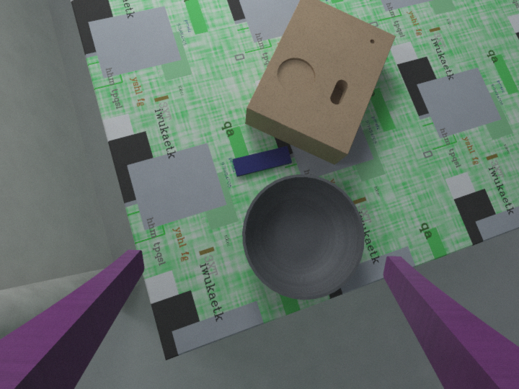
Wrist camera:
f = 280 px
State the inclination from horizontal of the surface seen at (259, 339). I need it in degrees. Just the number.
0
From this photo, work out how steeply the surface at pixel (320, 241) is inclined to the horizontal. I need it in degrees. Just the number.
0
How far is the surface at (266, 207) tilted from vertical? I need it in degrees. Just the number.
48
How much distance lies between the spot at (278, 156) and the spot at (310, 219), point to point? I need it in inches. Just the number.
3.3
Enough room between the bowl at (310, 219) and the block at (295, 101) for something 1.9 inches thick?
no
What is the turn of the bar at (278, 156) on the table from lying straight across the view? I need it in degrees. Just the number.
15
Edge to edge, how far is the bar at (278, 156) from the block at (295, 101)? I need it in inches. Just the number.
0.2
